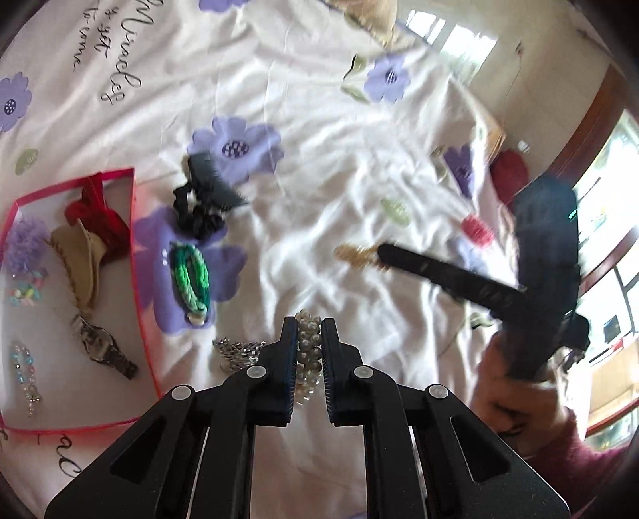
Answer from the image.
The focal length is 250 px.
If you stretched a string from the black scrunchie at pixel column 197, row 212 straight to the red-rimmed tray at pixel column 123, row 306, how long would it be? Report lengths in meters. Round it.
0.14 m

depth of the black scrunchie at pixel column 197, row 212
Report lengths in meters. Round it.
0.28 m

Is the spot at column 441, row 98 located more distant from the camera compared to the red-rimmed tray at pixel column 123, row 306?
yep

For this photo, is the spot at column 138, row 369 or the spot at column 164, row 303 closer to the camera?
the spot at column 138, row 369

